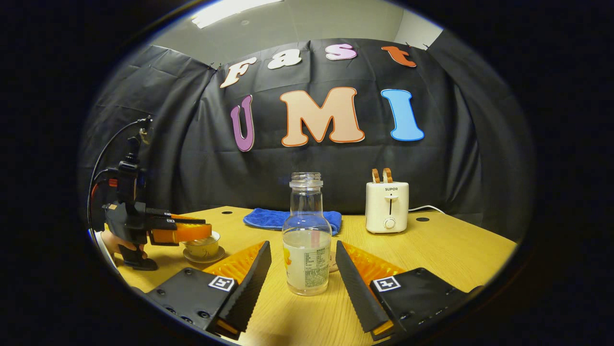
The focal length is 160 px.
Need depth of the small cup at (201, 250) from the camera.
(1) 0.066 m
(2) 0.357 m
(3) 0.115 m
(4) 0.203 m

4

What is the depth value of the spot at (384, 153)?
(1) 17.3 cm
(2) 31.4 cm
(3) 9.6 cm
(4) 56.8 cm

4

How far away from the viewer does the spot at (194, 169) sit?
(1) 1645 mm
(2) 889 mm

2

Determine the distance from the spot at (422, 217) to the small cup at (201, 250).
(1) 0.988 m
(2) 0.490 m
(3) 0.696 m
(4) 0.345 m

3

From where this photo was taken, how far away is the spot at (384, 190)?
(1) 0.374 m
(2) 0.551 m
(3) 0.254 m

1

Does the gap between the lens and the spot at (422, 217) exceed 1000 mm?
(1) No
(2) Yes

1

